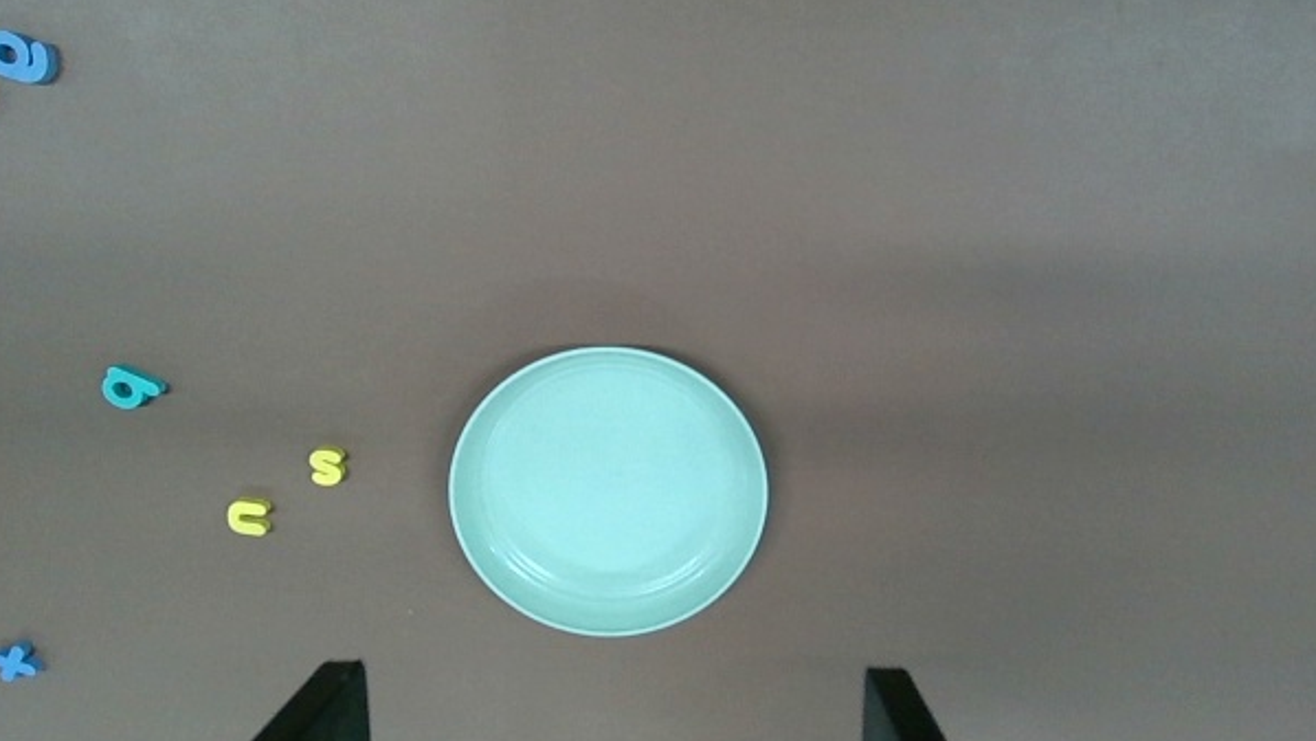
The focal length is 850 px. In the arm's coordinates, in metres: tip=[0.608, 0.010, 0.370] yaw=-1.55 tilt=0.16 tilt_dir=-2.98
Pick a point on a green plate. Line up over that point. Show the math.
Green plate: pixel (609, 493)
Spot straight below the gripper: (640, 310)
Gap right in the picture ≈ -0.024 m
Gap up in the picture ≈ -0.122 m
Picture right, in the arm's axes = (cos(yaw), sin(yaw)) = (cos(-1.55), sin(-1.55)) = (0.021, -1.000)
Picture up, in the arm's axes = (-sin(yaw), cos(yaw)) = (1.000, 0.021)
Move = gap right × picture right + gap up × picture up = -0.024 × (0.021, -1.000) + (-0.122) × (1.000, 0.021) = (-0.123, 0.021) m
New position = tip + move = (0.608, 0.010) + (-0.123, 0.021) = (0.485, 0.031) m
Length of the move = √((-0.123)² + 0.021²) = 0.125 m
Lined up before moving (within 0.02 m)? 0.125 ≥ 0.02, so no
